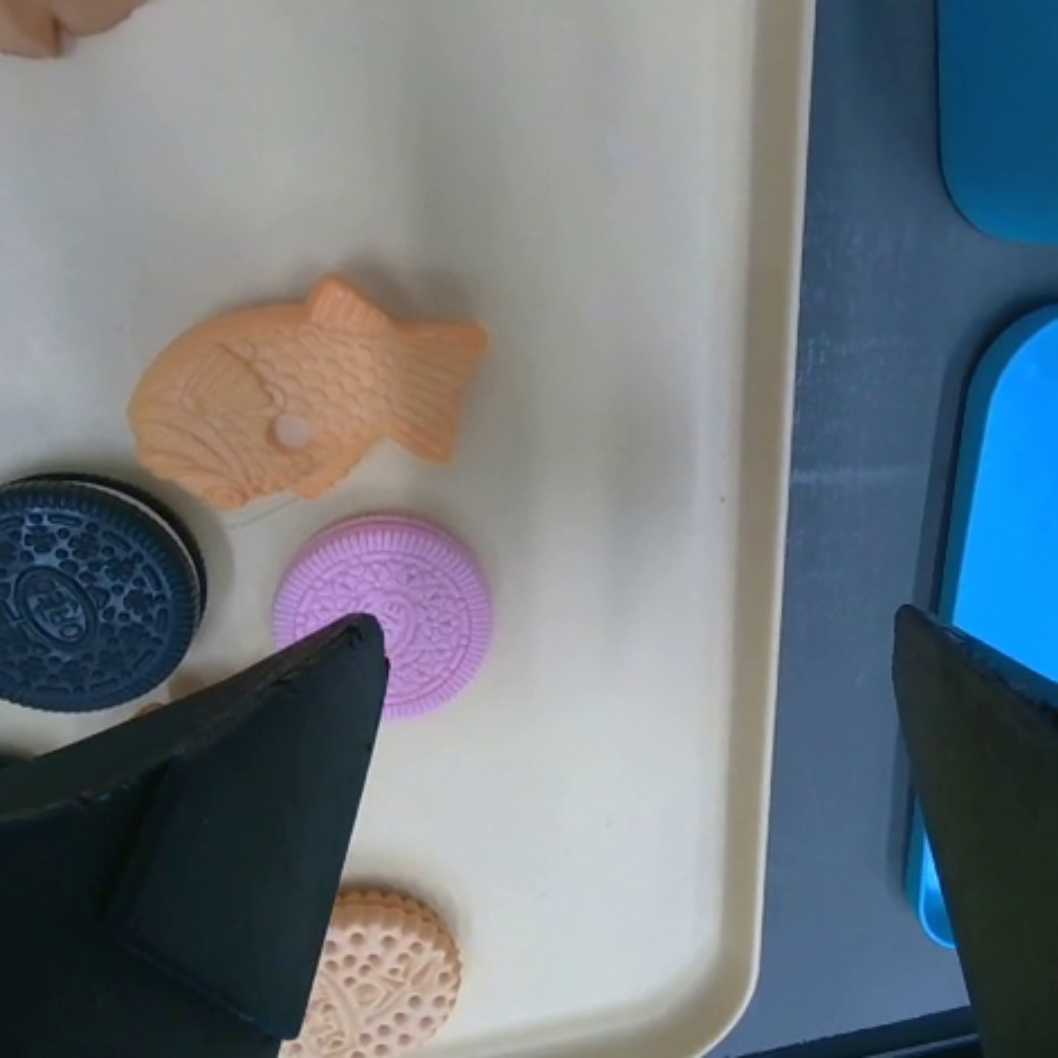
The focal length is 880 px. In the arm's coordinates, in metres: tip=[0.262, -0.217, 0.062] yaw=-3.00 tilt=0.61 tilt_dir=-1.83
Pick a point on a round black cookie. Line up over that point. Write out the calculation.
Round black cookie: pixel (55, 589)
Going straight down, the gripper lands at: (581, 543)
Gap right in the picture ≈ -0.099 m
Gap up in the picture ≈ 0.005 m (measured parallel to the ground, though from here the point appears below the landing spot)
Picture right, in the arm's axes = (cos(yaw), sin(yaw)) = (cos(-3.00), sin(-3.00)) = (-0.990, -0.141)
Picture up, in the arm's axes = (-sin(yaw), cos(yaw)) = (0.141, -0.990)
Move = gap right × picture right + gap up × picture up = -0.099 × (-0.990, -0.141) + 0.005 × (0.141, -0.990) = (0.099, 0.009) m
Target = tip + move = (0.262, -0.217) + (0.099, 0.009) = (0.361, -0.208) m
Distance to move = √(0.099² + 0.009²) = 0.099 m
Lined up before the move (within 0.02 m)? 0.099 ≥ 0.02, so no
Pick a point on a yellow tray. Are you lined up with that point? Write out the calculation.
Yellow tray: pixel (573, 227)
Going straight down, the gripper lands at: (581, 543)
Gap right in the picture ≈ -0.001 m
Gap up in the picture ≈ 0.066 m
Picture right, in the arm's axes = (cos(yaw), sin(yaw)) = (cos(-3.00), sin(-3.00)) = (-0.990, -0.141)
Picture up, in the arm's axes = (-sin(yaw), cos(yaw)) = (0.141, -0.990)
Move = gap right × picture right + gap up × picture up = -0.001 × (-0.990, -0.141) + 0.066 × (0.141, -0.990) = (0.010, -0.065) m
Target = tip + move = (0.262, -0.217) + (0.010, -0.065) = (0.272, -0.282) m
Distance to move = √(0.010² + (-0.065)²) = 0.066 m
Lined up (within 0.02 m)? 0.066 ≥ 0.02, so no
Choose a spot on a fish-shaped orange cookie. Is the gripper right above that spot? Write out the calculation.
Fish-shaped orange cookie: pixel (306, 396)
Going straight down, the gripper lands at: (581, 543)
Gap right in the picture ≈ -0.052 m
Gap up in the picture ≈ 0.038 m
Picture right, in the arm's axes = (cos(yaw), sin(yaw)) = (cos(-3.00), sin(-3.00)) = (-0.990, -0.141)
Picture up, in the arm's axes = (-sin(yaw), cos(yaw)) = (0.141, -0.990)
Move = gap right × picture right + gap up × picture up = -0.052 × (-0.990, -0.141) + 0.038 × (0.141, -0.990) = (0.057, -0.030) m
Target = tip + move = (0.262, -0.217) + (0.057, -0.030) = (0.319, -0.247) m
Distance to move = √(0.057² + (-0.030)²) = 0.064 m
Lined up (within 0.02 m)? 0.064 ≥ 0.02, so no
